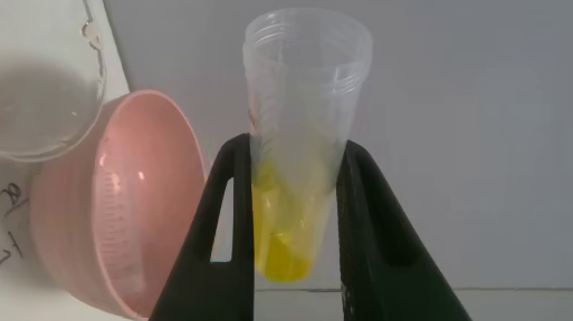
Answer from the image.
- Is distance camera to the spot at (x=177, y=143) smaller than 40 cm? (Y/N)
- Y.
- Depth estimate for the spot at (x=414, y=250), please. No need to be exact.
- 8 cm or so.
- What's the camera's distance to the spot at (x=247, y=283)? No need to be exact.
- 8 cm.
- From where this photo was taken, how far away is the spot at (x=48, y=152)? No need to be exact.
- Depth: 19 cm.
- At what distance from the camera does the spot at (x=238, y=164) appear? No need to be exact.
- That's 11 cm.
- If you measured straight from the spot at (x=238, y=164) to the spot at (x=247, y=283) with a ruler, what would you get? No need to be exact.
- About 4 cm, straight-line.
